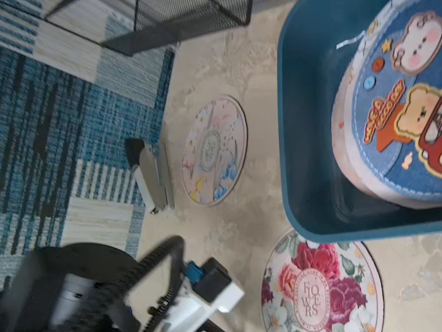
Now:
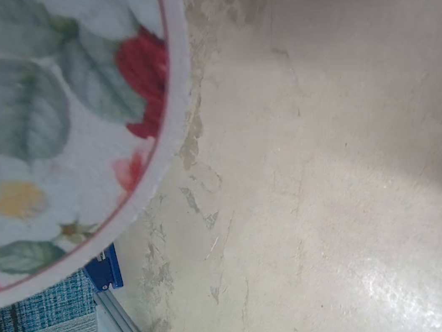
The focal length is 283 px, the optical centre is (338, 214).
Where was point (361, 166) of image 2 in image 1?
[357, 315]
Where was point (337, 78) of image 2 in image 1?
[345, 266]
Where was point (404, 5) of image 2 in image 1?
[378, 242]
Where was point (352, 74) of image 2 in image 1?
[353, 266]
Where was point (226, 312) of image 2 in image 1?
out of view
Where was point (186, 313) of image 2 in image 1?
out of view
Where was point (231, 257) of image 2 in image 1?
out of view
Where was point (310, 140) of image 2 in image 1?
[328, 296]
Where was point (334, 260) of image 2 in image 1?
out of view
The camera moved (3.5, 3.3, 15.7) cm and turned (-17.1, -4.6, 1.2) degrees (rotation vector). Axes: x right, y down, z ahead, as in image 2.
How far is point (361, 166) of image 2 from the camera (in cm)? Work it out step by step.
In image 1: (357, 315)
Lens distortion: small, but non-square pixels can throw off triangulation
Depth by eye ~ 16.7 cm
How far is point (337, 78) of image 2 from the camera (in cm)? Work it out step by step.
In image 1: (345, 266)
Lens distortion: small, but non-square pixels can throw off triangulation
Depth by eye ~ 16.9 cm
